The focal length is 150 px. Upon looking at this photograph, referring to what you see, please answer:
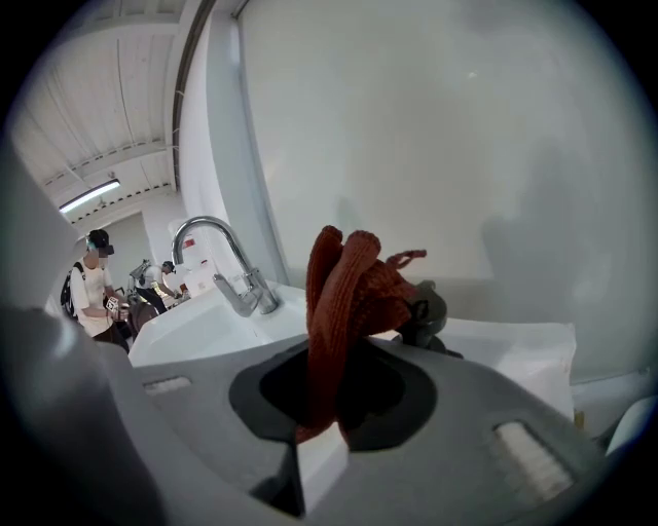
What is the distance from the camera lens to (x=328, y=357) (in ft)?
0.239

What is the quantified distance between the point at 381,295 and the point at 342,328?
0.031 metres

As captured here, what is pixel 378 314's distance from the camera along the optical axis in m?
0.090

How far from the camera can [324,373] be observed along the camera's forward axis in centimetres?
7.1

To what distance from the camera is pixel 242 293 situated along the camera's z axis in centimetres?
29.5

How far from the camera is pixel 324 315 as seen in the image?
0.079m

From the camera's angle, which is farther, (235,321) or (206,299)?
(206,299)

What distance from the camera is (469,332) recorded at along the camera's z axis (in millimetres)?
128

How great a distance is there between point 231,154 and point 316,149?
41.5 centimetres

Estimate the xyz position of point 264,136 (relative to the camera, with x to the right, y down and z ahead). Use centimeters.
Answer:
(-24.3, -45.0, 45.9)

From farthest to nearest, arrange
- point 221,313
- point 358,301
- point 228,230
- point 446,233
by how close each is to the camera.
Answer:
point 221,313
point 228,230
point 446,233
point 358,301

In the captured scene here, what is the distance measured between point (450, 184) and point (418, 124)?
122 millimetres

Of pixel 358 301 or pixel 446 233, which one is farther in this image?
pixel 446 233

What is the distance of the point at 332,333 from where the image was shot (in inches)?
2.97

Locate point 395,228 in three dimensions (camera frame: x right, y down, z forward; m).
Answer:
(0.135, -0.063, 0.310)

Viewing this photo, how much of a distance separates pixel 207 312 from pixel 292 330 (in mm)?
430

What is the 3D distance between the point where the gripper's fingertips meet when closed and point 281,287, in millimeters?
298

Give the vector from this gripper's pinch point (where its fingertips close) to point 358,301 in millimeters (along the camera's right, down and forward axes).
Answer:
(23, -28, -19)

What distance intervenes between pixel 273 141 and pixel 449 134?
20.02 inches

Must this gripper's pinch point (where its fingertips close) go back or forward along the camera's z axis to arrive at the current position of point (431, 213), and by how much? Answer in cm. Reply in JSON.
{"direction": "forward", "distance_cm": 14.7}

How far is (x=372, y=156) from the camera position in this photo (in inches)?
11.07

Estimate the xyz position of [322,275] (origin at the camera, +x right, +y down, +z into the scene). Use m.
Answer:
(-0.005, 0.011, 0.095)

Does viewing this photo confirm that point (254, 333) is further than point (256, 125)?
No

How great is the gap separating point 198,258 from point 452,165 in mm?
1708

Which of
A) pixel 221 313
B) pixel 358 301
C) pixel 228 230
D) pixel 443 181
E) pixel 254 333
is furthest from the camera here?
pixel 221 313

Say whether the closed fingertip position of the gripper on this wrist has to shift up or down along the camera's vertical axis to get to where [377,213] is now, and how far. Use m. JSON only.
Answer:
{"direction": "up", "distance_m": 0.151}

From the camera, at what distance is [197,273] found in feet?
3.727
